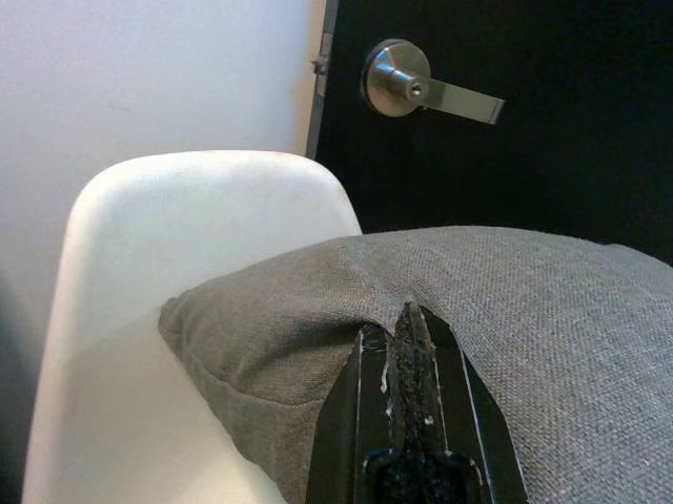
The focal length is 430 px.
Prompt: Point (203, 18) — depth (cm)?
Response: ~39.0 centimeters

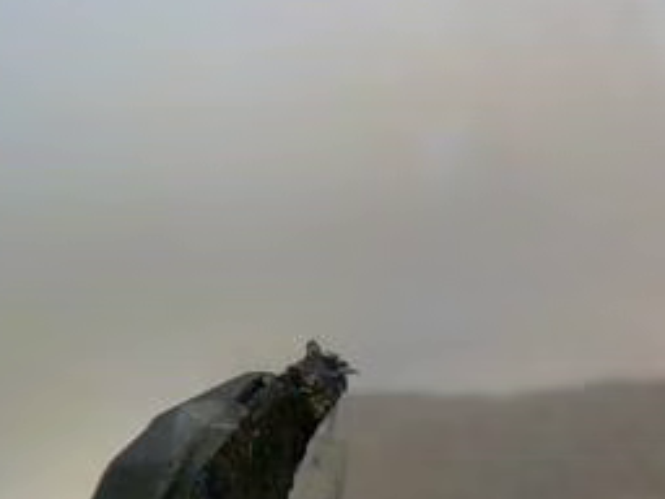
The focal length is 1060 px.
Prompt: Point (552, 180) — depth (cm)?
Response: ~37.6 centimeters

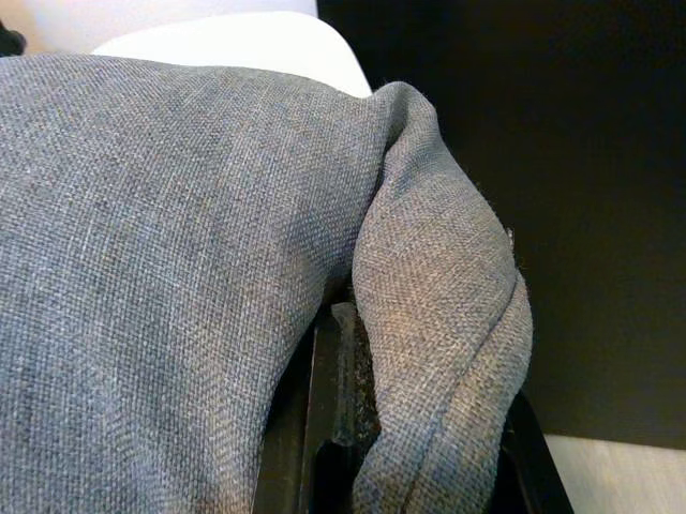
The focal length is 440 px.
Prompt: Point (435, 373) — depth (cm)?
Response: ~6.1 centimeters

